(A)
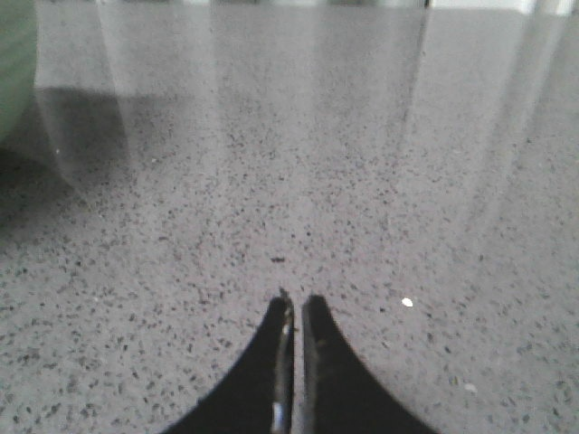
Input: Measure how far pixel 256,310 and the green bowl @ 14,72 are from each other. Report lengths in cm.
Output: About 16 cm.
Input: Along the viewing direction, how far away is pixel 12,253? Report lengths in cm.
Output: 19 cm, roughly.
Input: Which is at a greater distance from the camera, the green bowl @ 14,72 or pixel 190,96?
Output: Pixel 190,96, it's more distant.
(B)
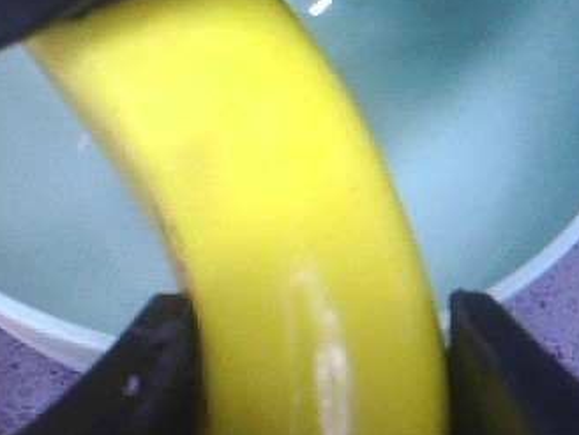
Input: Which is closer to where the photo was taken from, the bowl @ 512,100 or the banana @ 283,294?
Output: Should be the banana.
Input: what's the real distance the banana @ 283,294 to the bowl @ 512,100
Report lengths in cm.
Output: Roughly 18 cm in a straight line.
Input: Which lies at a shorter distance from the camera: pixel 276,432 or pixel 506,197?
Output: The nearer one is pixel 276,432.
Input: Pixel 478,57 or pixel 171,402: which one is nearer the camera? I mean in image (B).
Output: That's pixel 171,402.
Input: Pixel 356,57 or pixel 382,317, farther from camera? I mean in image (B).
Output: Pixel 356,57 sits farther back.
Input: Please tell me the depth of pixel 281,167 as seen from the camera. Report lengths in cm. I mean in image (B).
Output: Somewhere near 10 cm.
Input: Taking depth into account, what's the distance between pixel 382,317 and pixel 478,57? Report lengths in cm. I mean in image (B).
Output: Straight line: 19 cm.
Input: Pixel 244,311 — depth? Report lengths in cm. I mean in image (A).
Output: About 17 cm from the camera.
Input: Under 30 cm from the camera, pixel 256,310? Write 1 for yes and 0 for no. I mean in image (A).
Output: 1
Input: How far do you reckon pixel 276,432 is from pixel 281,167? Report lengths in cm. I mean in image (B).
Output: About 3 cm.
